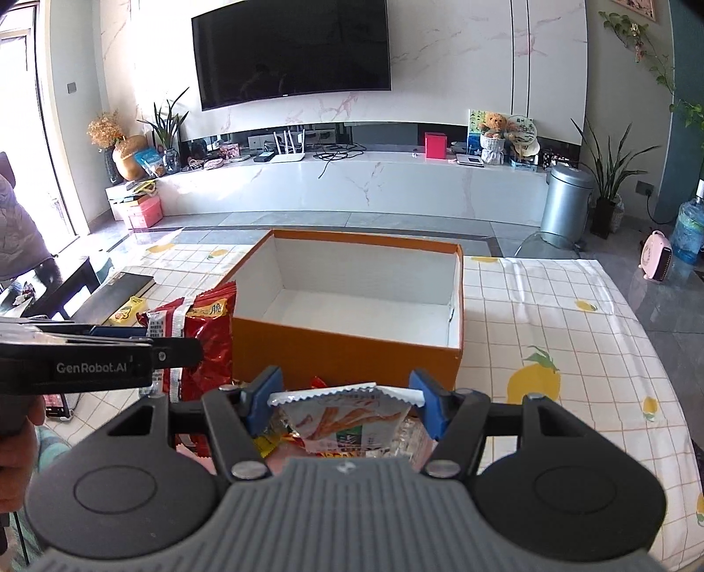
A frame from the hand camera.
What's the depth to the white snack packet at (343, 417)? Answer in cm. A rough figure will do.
12
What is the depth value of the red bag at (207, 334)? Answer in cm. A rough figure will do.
20
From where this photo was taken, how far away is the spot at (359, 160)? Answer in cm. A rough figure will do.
166
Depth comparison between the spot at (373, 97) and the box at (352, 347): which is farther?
spot at (373, 97)
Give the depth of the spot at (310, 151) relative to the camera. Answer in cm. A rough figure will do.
185
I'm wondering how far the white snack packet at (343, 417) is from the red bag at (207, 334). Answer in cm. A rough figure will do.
12
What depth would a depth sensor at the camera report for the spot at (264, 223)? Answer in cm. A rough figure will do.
177
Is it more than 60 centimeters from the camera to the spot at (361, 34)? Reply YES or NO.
YES
